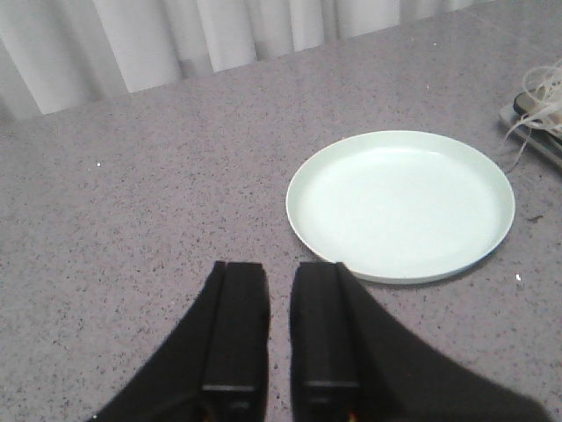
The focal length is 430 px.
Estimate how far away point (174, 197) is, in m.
0.443
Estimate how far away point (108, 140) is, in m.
0.555
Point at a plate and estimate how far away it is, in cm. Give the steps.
Pixel: (408, 207)
Opposite edges: (286, 207), (515, 207)
Apparent size = 515 − 286 = 229 px
Actual size ≈ 17.9 cm
Distance from the camera = focal length × actual size / apparent size = 430 × 17.9 / 229 = 33.6 cm
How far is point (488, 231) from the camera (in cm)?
33.7
